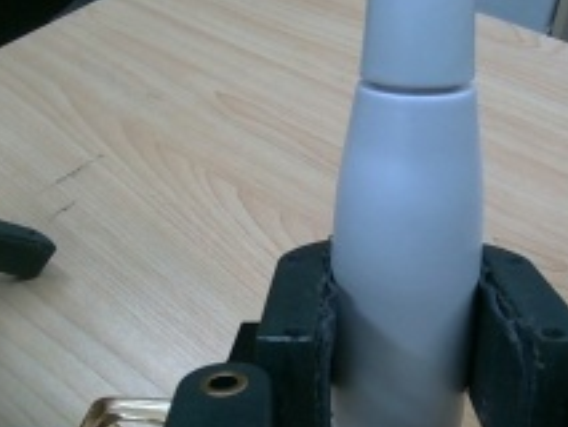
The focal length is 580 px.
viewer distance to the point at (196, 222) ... 0.30 meters
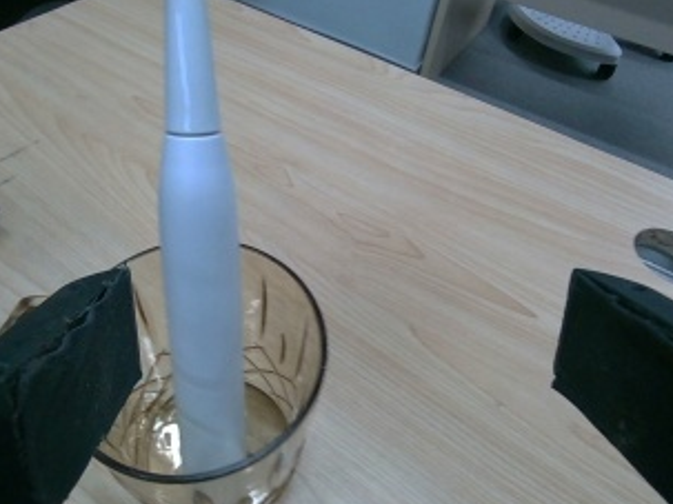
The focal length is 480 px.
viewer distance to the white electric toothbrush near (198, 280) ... 0.14 meters
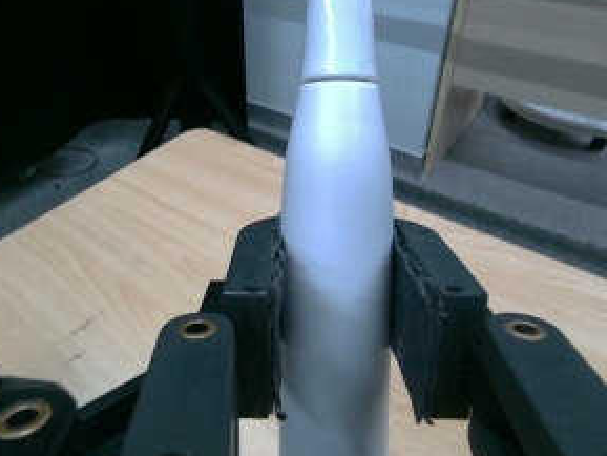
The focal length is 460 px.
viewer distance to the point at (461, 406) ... 0.08 meters
